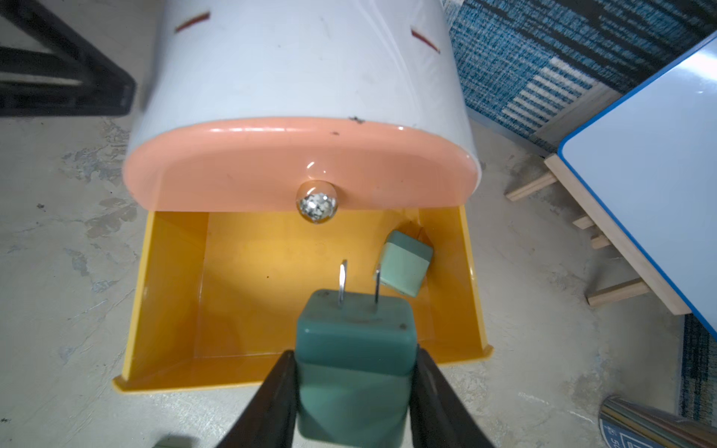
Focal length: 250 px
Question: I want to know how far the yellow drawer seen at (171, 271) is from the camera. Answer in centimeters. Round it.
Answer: 18 cm

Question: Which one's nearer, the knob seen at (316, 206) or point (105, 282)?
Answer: the knob seen at (316, 206)

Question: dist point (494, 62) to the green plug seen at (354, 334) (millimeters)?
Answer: 456 mm

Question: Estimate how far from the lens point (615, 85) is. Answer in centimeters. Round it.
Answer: 34 cm

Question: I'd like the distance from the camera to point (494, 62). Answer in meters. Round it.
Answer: 0.39 m

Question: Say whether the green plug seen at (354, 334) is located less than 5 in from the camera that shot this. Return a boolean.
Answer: true

